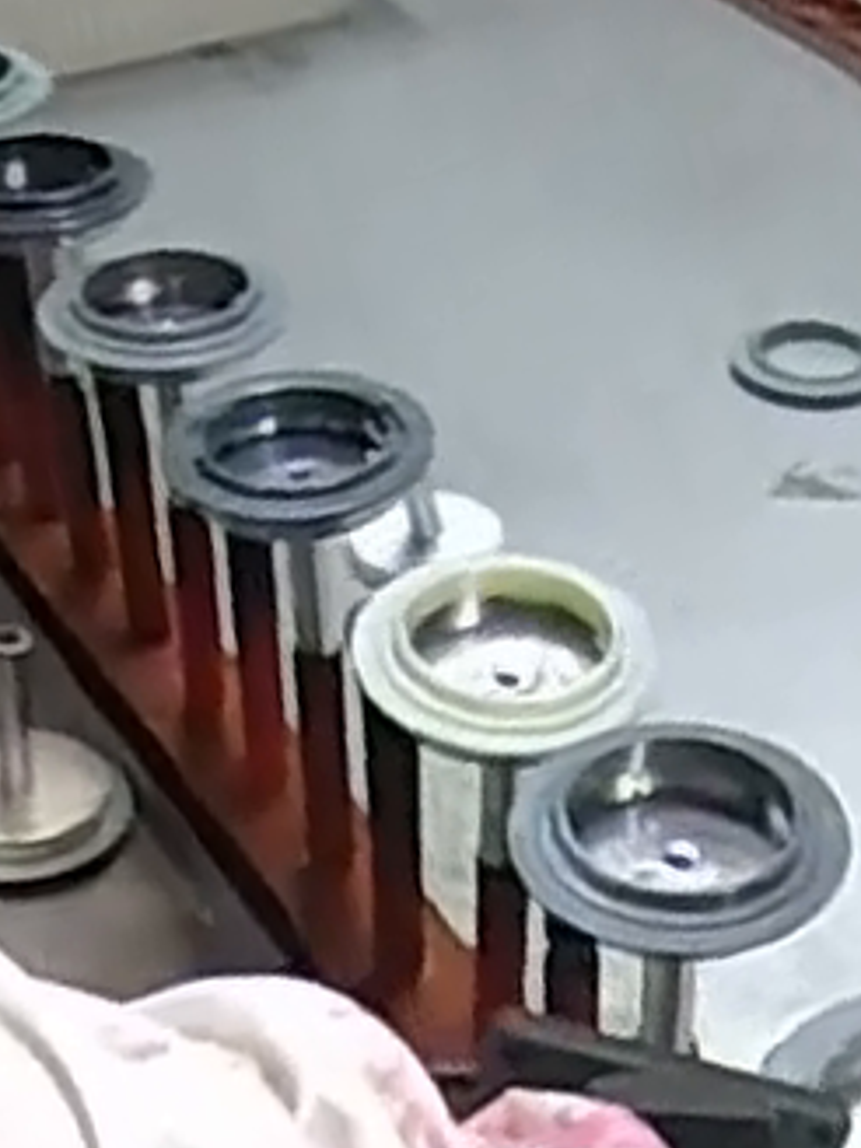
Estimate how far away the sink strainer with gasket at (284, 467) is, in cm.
69.4
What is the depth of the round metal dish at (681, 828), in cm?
54.3
